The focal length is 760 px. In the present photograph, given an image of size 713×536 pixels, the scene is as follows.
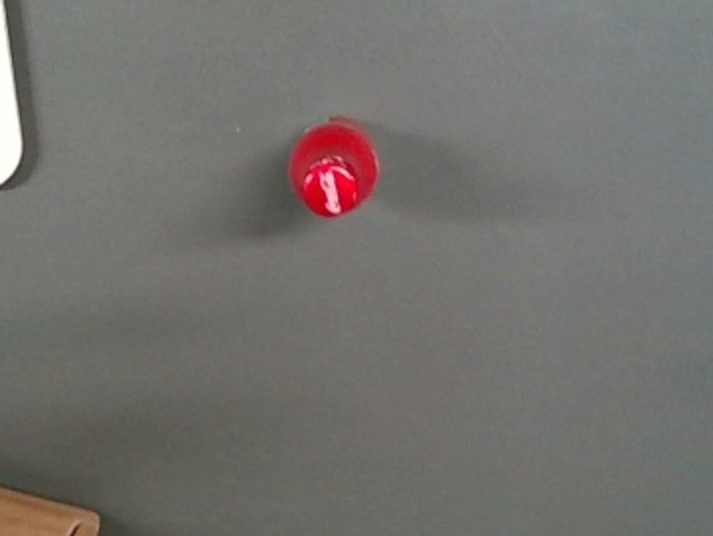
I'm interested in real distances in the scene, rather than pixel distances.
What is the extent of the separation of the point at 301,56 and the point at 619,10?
21.9cm

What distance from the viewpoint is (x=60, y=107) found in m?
0.53

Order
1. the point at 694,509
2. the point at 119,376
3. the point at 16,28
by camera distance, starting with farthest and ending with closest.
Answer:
the point at 694,509
the point at 119,376
the point at 16,28

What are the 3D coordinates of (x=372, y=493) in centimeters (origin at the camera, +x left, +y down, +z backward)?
(-1.2, 18.4, -61.5)

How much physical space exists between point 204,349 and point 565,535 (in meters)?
0.34

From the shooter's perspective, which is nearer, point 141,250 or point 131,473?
point 141,250

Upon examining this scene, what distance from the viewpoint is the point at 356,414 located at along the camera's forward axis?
59.7 centimetres

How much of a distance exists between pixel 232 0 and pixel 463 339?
29.6 centimetres

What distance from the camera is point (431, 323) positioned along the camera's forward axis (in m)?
0.58

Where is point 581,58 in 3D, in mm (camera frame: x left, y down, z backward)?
(-155, -144, -537)

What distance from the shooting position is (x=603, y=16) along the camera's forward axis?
0.53 metres

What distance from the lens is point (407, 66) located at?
0.54 m

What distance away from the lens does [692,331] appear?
0.59 meters

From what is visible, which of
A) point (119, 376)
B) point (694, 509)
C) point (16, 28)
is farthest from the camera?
point (694, 509)

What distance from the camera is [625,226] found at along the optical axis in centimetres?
56.7

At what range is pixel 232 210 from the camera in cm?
55.6

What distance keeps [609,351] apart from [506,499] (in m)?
0.15

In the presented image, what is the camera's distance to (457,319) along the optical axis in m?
0.58

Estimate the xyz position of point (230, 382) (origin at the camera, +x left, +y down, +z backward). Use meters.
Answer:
(0.099, 0.090, -0.588)

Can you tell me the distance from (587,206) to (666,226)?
6.1 centimetres

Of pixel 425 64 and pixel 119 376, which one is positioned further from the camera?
pixel 119 376

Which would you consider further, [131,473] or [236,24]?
[131,473]

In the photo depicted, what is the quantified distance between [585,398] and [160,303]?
33.7cm
